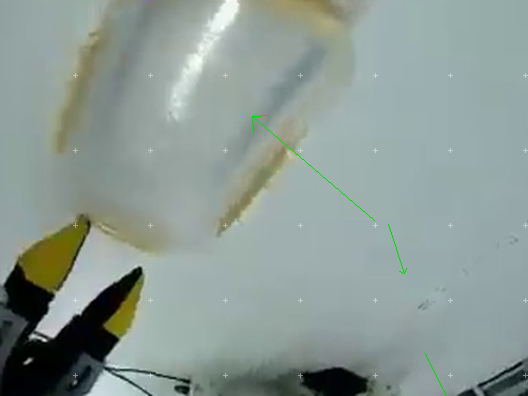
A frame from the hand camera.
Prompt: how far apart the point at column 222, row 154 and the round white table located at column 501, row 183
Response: about 0.248 metres

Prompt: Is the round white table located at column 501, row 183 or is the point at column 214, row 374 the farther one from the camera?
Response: the point at column 214, row 374

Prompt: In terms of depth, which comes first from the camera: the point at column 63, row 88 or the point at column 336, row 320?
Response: the point at column 63, row 88

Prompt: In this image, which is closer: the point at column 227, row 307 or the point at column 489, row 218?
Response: the point at column 489, row 218

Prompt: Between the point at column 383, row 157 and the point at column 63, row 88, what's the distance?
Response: about 0.248 metres

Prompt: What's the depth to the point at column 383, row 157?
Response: about 0.260 metres

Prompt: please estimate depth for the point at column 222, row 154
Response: about 0.263 metres

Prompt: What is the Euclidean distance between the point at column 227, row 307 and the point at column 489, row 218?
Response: about 0.305 metres

